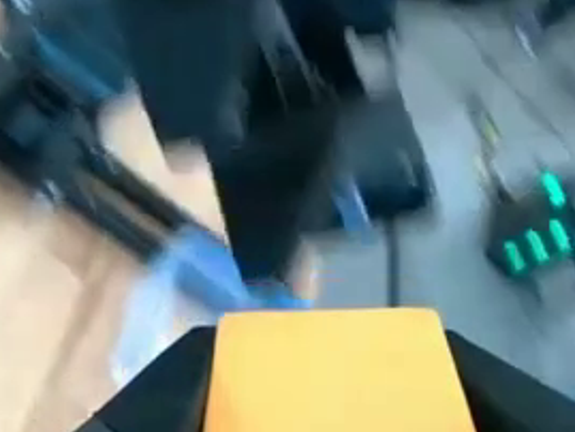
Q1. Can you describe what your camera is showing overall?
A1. The view is badly blurred, with a yellow-orange block-like shape at the bottom centre between dark parts at the edge. Behind it are dark equipment-like shapes, a pale tan surface on the left and a grey surface on the right. There is also something bluish and translucent on the left, and a dark object with glowing green marks on the right.

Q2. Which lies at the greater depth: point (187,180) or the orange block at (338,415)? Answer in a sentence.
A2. It's point (187,180).

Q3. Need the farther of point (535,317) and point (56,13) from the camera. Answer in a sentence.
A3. Point (535,317) is the farther one.

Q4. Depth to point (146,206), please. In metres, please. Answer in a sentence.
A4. It's roughly 0.694 m from the lens.

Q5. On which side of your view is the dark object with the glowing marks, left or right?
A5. Right

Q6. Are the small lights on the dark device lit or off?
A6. They are lit.

